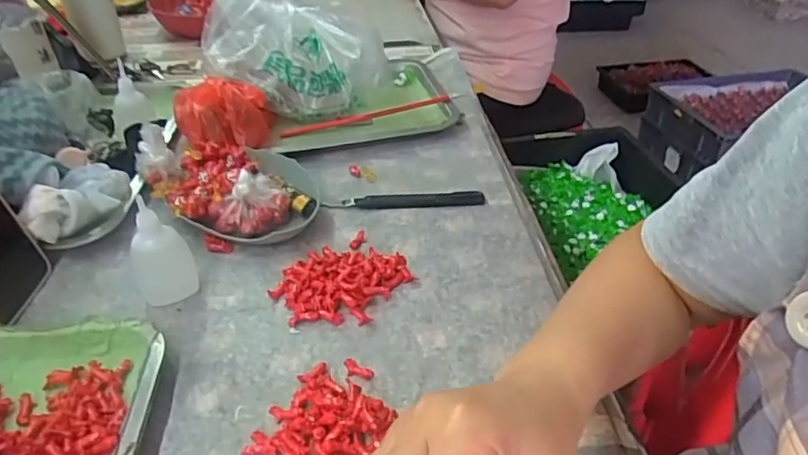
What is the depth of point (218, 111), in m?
0.603
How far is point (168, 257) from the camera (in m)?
0.443
